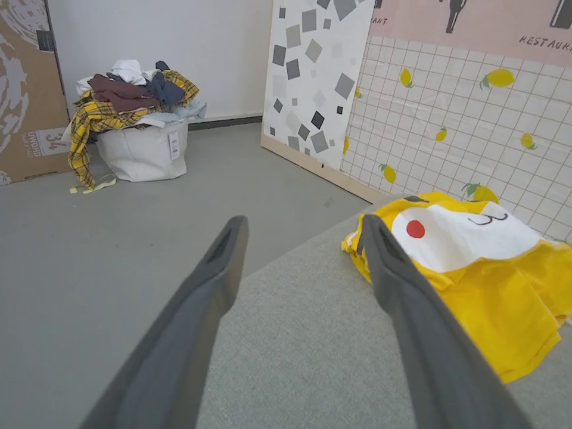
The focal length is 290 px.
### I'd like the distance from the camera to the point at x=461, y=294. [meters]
0.31

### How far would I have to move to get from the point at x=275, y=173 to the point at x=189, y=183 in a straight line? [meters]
0.40

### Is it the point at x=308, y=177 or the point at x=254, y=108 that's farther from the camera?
point at x=254, y=108

